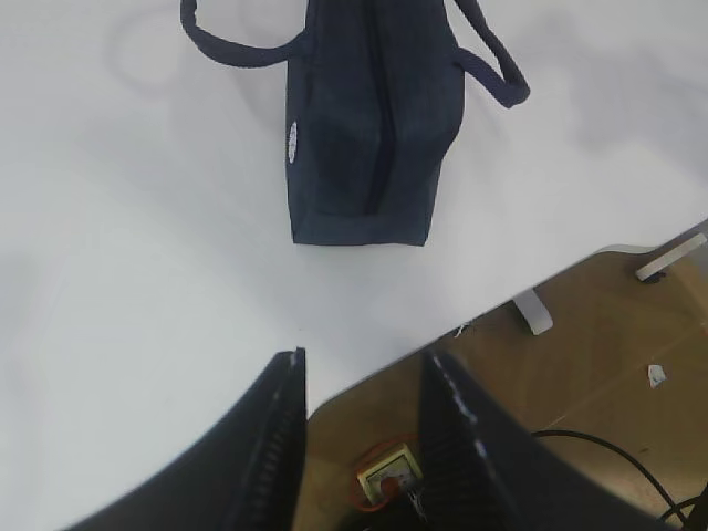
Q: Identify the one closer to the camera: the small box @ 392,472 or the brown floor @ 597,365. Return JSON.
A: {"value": "small box"}
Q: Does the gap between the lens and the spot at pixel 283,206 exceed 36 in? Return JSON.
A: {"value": false}
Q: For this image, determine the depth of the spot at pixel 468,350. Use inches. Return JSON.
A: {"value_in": 50.2}
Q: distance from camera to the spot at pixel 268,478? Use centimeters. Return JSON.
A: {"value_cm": 7.6}
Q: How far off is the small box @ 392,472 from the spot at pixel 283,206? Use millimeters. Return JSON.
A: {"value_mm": 804}
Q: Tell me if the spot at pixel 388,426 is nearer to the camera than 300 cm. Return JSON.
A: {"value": true}
